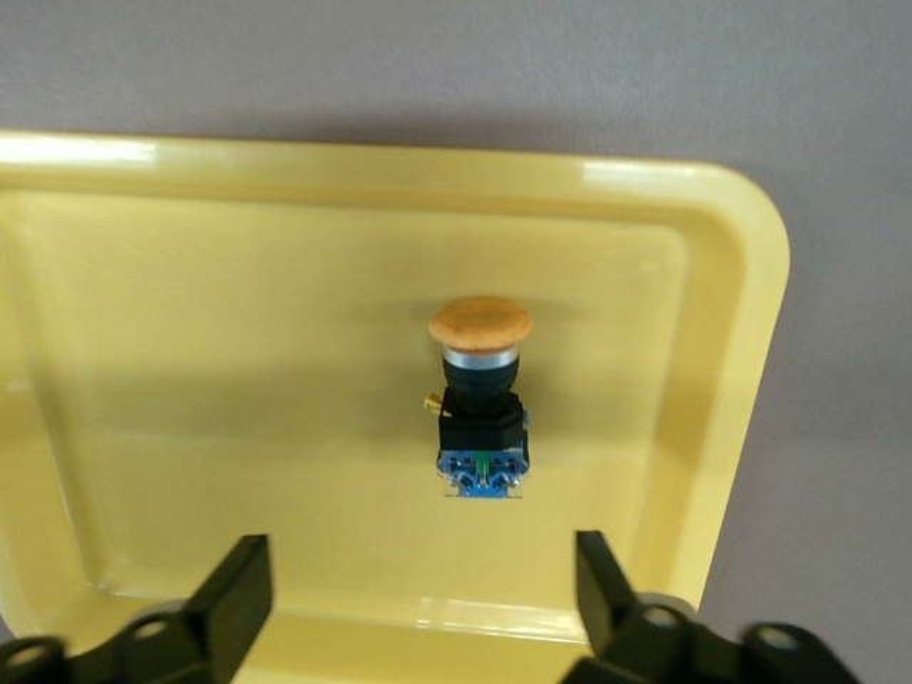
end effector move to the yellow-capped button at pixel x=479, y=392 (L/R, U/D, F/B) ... right: 1.9 centimeters; up: 3.7 centimeters; forward: 4.6 centimeters
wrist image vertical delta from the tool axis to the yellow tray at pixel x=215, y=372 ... up: 3.7 centimeters
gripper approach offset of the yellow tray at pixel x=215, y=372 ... 8.7 centimeters
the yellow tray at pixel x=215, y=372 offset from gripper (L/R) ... left: 9.7 centimeters
